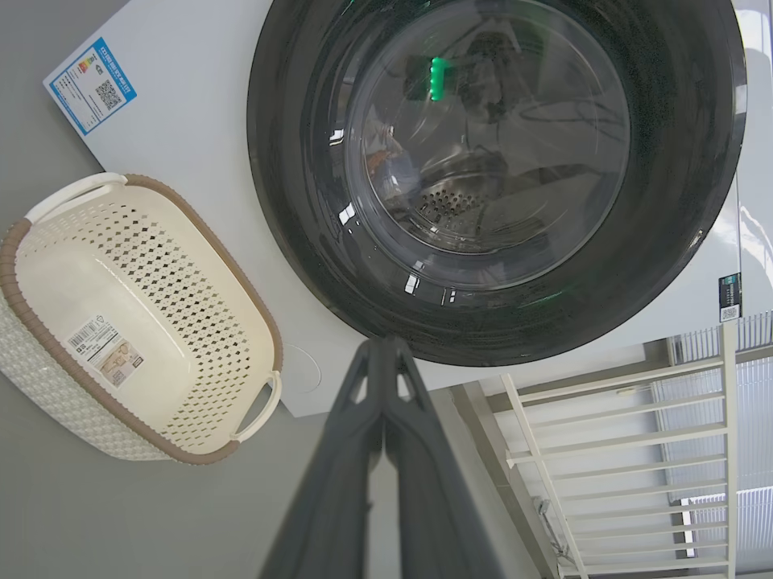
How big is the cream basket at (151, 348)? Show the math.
Physical size ~ 28.6 cm
Edges: (27, 215), (239, 443)
Size in pixels = sqrt((239 - 27)**2 + (443 - 215)**2) = 311 px
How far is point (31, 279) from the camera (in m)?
0.406
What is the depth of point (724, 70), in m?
0.307
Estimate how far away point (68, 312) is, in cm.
43.0
